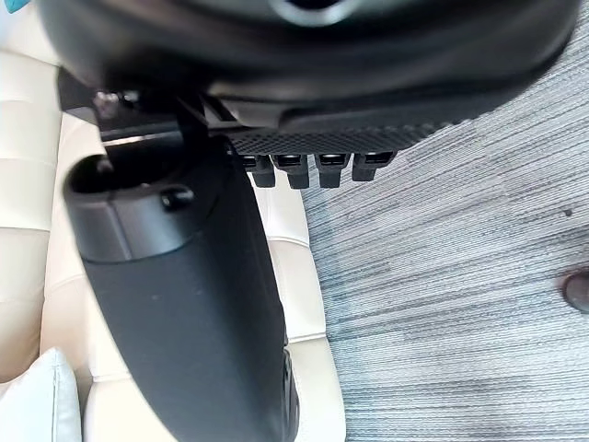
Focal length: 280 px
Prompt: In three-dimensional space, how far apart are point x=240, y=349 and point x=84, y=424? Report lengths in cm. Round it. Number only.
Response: 55

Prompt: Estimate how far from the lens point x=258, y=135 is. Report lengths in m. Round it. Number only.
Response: 0.07

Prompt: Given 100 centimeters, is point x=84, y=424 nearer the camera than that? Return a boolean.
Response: true

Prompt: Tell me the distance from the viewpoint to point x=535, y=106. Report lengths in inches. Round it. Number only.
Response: 21

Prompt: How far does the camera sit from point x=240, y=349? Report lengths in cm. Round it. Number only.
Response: 6

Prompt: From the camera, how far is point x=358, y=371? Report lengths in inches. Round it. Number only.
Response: 26

